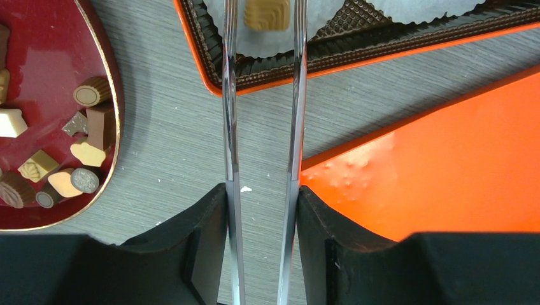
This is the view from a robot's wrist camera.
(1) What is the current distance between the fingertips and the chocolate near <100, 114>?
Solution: roughly 14.2 centimeters
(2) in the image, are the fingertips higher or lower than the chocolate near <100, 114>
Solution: Lower.
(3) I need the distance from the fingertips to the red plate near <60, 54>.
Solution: Approximately 18.6 centimeters.
